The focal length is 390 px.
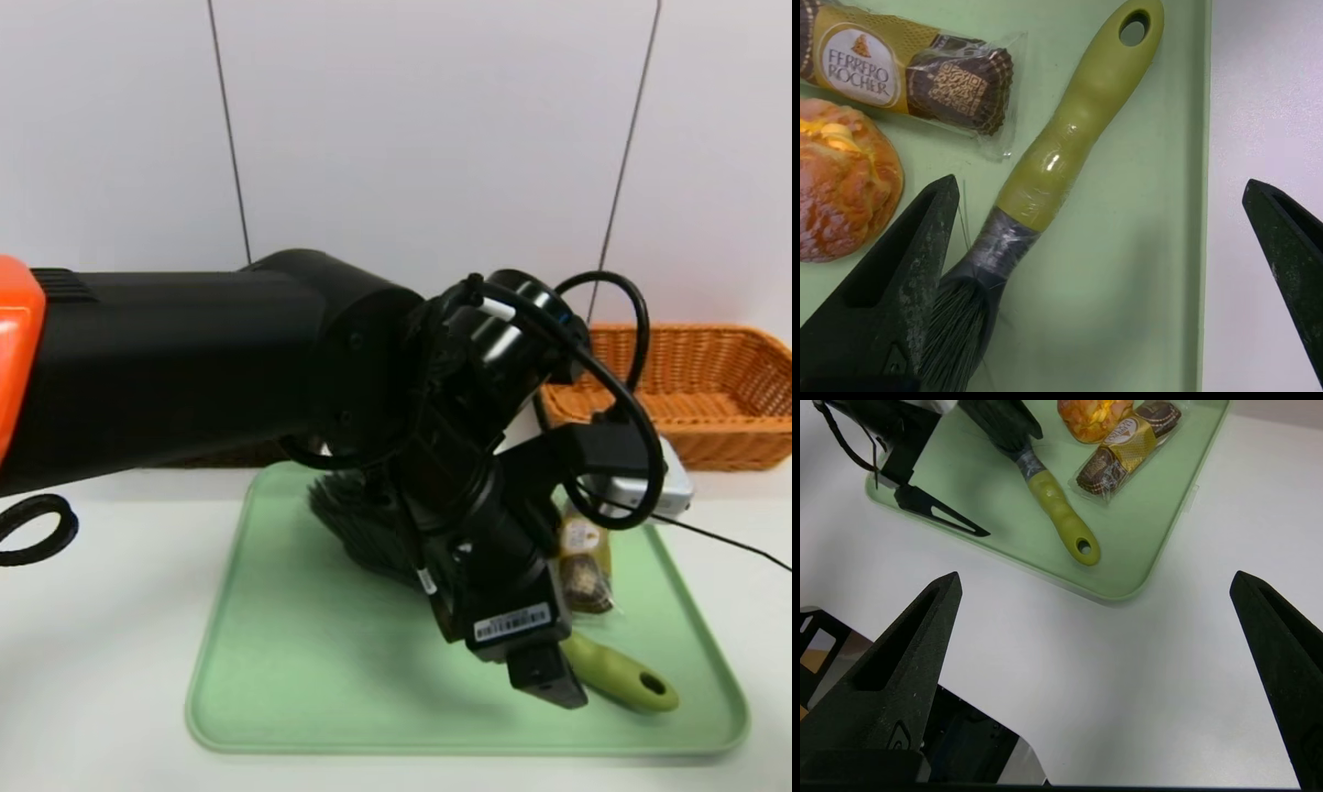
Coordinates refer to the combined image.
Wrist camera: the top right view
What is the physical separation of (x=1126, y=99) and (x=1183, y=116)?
3.4 centimetres

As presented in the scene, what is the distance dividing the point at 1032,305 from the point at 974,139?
3.59 inches

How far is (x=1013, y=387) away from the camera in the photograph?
20.9 centimetres

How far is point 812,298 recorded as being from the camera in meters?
0.21

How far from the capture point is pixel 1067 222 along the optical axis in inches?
7.75

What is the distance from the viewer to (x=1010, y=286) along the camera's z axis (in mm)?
203

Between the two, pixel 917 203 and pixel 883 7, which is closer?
pixel 917 203

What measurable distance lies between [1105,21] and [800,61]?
137mm

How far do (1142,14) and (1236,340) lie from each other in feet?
0.56

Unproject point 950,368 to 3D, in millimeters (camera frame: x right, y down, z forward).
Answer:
(-41, 64, 141)

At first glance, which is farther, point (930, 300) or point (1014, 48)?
point (1014, 48)

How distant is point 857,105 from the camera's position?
0.647 ft

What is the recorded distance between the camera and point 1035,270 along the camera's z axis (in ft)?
0.66

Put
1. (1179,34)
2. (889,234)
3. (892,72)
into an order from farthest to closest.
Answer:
(1179,34), (892,72), (889,234)

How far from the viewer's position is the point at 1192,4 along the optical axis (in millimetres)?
181

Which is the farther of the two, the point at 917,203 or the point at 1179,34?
the point at 1179,34

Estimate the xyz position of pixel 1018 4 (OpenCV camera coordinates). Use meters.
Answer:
(-0.021, -0.092, 0.187)

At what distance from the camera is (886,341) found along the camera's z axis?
0.07 meters

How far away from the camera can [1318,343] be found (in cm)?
8.3

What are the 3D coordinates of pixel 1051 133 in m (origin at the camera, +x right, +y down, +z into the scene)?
(-0.004, -0.027, 0.166)

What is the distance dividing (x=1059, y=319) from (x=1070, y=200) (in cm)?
6.4

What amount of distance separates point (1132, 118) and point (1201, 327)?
11.3cm

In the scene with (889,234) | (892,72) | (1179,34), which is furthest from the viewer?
(1179,34)
